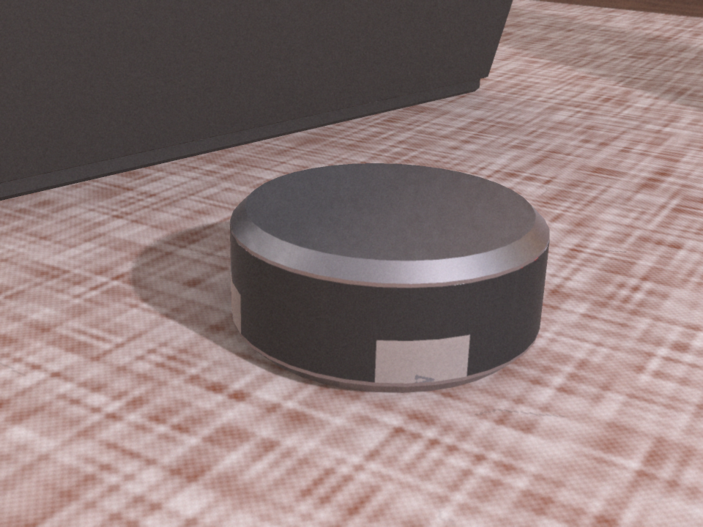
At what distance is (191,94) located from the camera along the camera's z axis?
1.313 feet

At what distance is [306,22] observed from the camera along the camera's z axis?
0.42 meters

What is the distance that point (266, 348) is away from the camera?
9.77 inches

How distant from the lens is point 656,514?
200 millimetres

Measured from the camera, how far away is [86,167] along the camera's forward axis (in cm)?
38.4

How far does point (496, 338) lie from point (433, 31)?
28.3 cm

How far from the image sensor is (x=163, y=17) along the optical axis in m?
0.37

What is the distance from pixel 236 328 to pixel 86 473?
6.7 centimetres

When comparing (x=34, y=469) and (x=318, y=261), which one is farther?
(x=318, y=261)

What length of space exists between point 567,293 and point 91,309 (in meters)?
0.14

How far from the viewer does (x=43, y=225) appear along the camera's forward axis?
34.1 cm

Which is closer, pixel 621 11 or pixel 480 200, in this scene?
pixel 480 200

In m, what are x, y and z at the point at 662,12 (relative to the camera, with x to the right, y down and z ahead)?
(0.890, -0.718, 2.840)

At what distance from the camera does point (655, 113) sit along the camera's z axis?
1.691 feet

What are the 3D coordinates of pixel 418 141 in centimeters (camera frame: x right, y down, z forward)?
(3.1, -5.6, 45.3)

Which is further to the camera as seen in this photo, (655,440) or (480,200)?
(480,200)

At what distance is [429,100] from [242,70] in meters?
0.14
